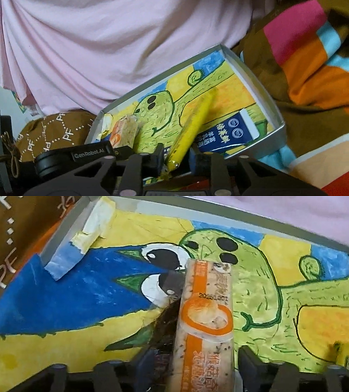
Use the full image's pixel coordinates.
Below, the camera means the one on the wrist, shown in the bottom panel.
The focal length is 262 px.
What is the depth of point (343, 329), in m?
0.24
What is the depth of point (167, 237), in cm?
27.7
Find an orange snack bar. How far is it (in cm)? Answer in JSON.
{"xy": [203, 337], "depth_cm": 15.2}
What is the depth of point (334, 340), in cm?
23.1
